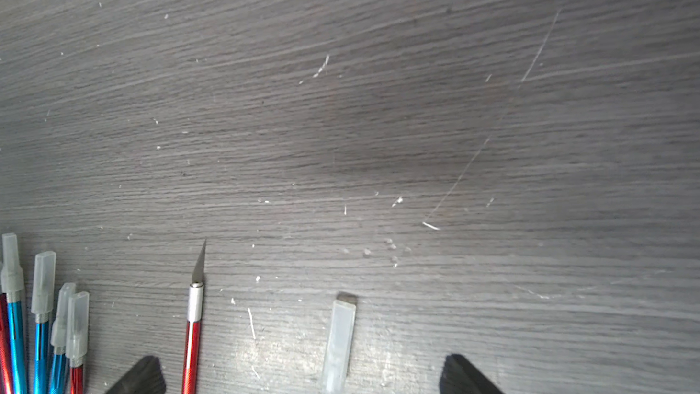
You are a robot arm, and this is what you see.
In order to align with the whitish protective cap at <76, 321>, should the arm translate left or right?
My answer: left.
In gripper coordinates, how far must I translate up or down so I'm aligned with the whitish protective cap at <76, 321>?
Go 96 millimetres down.
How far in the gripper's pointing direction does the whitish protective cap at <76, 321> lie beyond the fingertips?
103 millimetres or so.
